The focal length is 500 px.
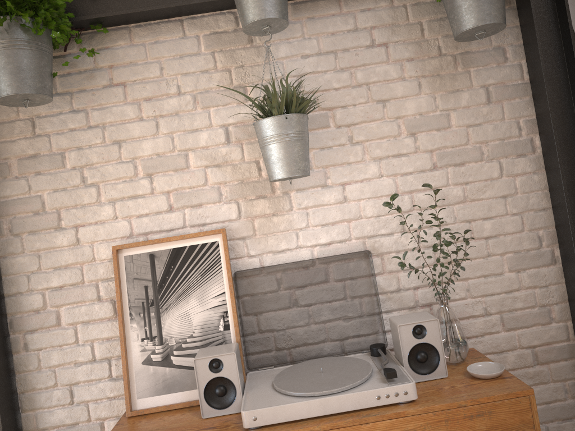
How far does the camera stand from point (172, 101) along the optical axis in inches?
73.3

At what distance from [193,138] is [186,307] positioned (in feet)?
2.02

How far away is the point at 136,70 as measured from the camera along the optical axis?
186cm

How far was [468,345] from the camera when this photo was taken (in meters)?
1.69

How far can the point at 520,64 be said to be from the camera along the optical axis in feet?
6.23

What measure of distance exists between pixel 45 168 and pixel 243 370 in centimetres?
103

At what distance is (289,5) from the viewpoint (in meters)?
1.89

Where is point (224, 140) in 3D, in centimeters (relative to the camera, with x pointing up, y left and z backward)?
(20, 24, -186)

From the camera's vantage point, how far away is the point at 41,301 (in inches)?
71.8

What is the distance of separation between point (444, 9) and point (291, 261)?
112cm

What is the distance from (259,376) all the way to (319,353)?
0.23 meters

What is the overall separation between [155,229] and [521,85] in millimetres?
1485

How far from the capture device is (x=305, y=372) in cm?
163

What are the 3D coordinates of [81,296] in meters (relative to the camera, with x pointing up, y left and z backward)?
(-0.38, 0.76, -1.83)

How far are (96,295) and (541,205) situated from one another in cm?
169

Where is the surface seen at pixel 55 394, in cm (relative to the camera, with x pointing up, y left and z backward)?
(-73, 85, -181)

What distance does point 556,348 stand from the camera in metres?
1.86

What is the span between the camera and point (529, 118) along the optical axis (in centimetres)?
189
